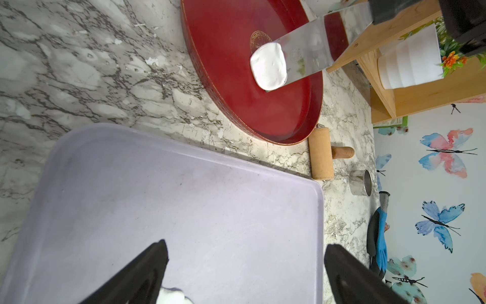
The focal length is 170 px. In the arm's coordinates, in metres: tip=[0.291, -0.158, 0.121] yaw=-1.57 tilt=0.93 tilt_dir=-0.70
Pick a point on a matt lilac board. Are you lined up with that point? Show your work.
Matt lilac board: at (210, 210)
Going straight down, the gripper lands at: (178, 224)
Error right in the picture ~ 0.037 m
Error up in the picture ~ 0.009 m
Picture right, in the arm's axes = (cos(yaw), sin(yaw)) = (cos(-1.57), sin(-1.57)) = (0.001, -1.000)
Picture up, in the arm's axes = (-sin(yaw), cos(yaw)) = (1.000, 0.001)
Move = error right * picture right + error up * picture up = 0.037 * (0.001, -1.000) + 0.009 * (1.000, 0.001) = (0.009, -0.037) m
New position = tip + move = (0.291, -0.158) + (0.009, -0.037) = (0.300, -0.195) m
Distance to move = sqrt(0.009**2 + (-0.037)**2) = 0.038 m
Lined up (within 0.02 m)? 0.038 >= 0.02, so no
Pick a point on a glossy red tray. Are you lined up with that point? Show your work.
Glossy red tray: at (223, 79)
Going straight down, the gripper lands at: (178, 224)
Error right in the picture ~ 0.047 m
Error up in the picture ~ 0.169 m
Picture right, in the arm's axes = (cos(yaw), sin(yaw)) = (cos(-1.57), sin(-1.57)) = (0.001, -1.000)
Picture up, in the arm's axes = (-sin(yaw), cos(yaw)) = (1.000, 0.001)
Move = error right * picture right + error up * picture up = 0.047 * (0.001, -1.000) + 0.169 * (1.000, 0.001) = (0.169, -0.047) m
New position = tip + move = (0.291, -0.158) + (0.169, -0.047) = (0.460, -0.205) m
Distance to move = sqrt(0.169**2 + (-0.047)**2) = 0.175 m
Lined up (within 0.02 m)? 0.175 >= 0.02, so no
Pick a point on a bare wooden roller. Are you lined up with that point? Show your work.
Bare wooden roller: at (321, 155)
Going straight down, the gripper lands at: (178, 224)
Error right in the picture ~ 0.255 m
Error up in the picture ~ 0.091 m
Picture right, in the arm's axes = (cos(yaw), sin(yaw)) = (cos(-1.57), sin(-1.57)) = (0.001, -1.000)
Picture up, in the arm's axes = (-sin(yaw), cos(yaw)) = (1.000, 0.001)
Move = error right * picture right + error up * picture up = 0.255 * (0.001, -1.000) + 0.091 * (1.000, 0.001) = (0.091, -0.255) m
New position = tip + move = (0.291, -0.158) + (0.091, -0.255) = (0.382, -0.413) m
Distance to move = sqrt(0.091**2 + (-0.255)**2) = 0.271 m
Lined up (within 0.02 m)? 0.271 >= 0.02, so no
